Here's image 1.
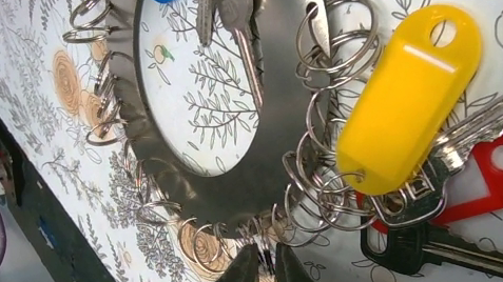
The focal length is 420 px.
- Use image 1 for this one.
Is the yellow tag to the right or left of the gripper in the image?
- right
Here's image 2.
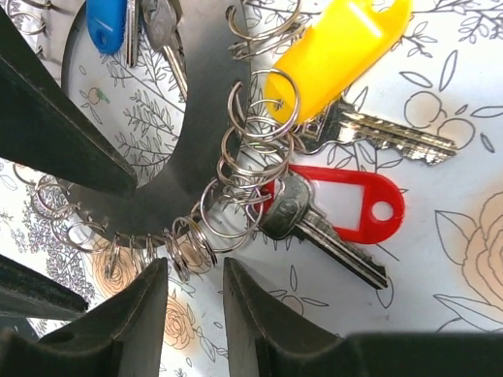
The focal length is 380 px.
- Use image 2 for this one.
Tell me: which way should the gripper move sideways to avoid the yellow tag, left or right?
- left
